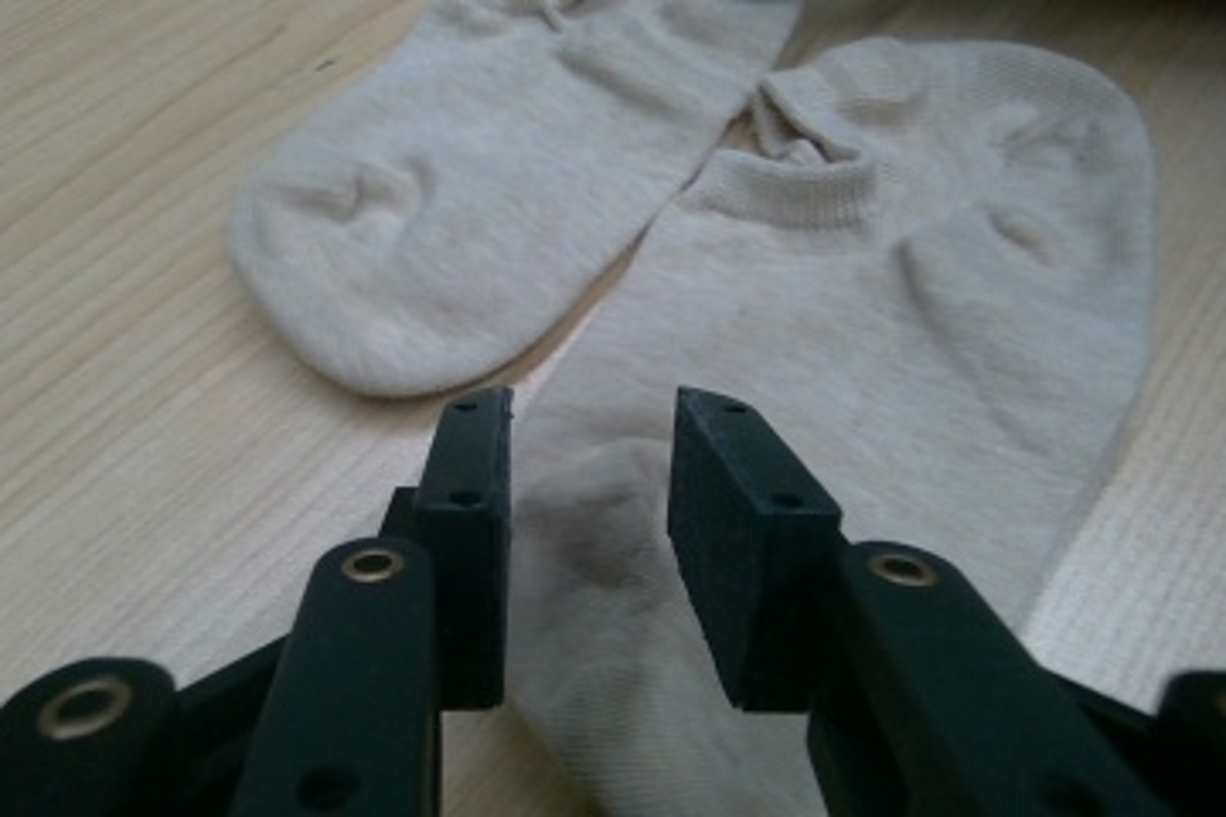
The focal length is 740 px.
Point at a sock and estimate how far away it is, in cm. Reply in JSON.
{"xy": [890, 280], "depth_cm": 14.4}
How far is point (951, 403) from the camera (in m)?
0.130
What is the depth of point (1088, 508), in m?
0.124
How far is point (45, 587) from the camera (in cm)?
12.3
